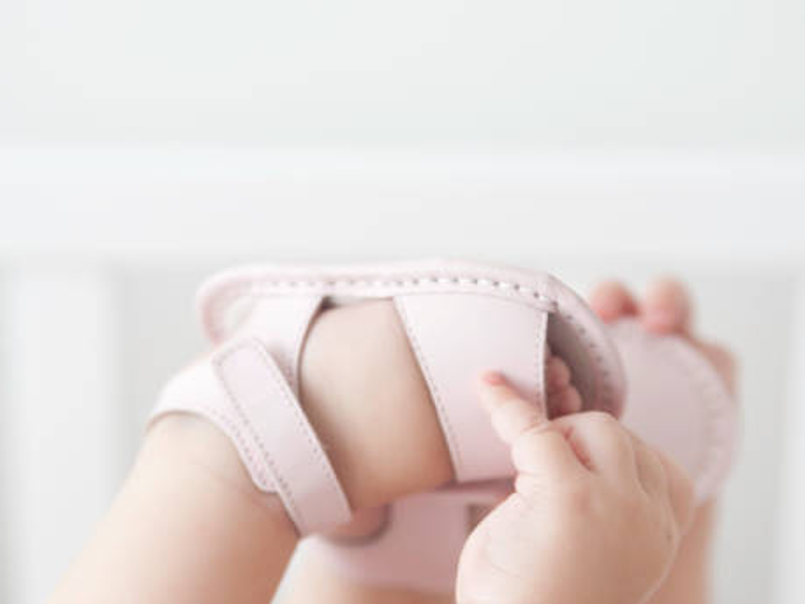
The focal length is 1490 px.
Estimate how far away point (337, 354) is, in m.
0.353
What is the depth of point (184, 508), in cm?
34.3
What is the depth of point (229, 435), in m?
0.351
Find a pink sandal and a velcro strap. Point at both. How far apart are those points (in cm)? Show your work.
Pink sandal: at (439, 342), depth ~ 34.5 cm
Velcro strap: at (263, 430), depth ~ 34.8 cm
Gap across the image ~ 4.6 cm
Depth gap = 34.8 - 34.5 = 0.3 cm
Distance = sqrt(gap across the image**2 + depth gap**2) = sqrt(4.6**2 + 0.3**2) = 4.6 cm
